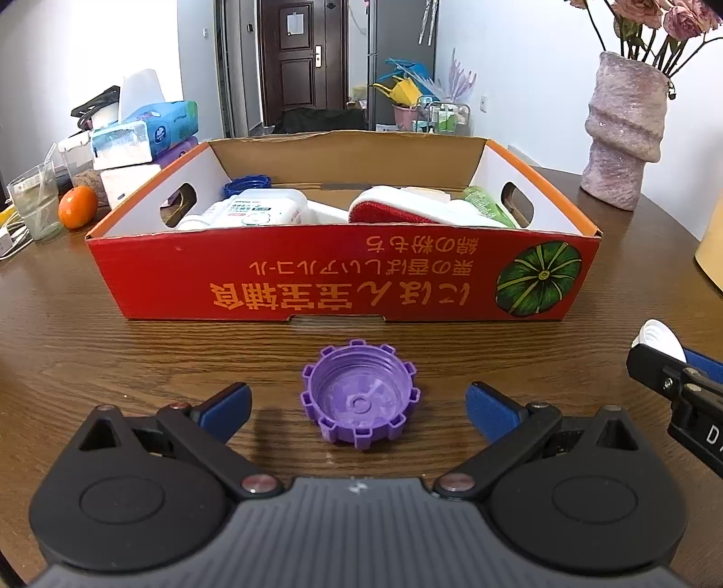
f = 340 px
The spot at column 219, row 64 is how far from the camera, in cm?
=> 254.1
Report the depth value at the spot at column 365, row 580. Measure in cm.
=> 3.6
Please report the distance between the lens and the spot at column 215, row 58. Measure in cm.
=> 241.7
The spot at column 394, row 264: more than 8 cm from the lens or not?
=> yes
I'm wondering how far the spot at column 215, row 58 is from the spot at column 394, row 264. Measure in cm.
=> 353.0
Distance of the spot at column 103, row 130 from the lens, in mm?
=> 281
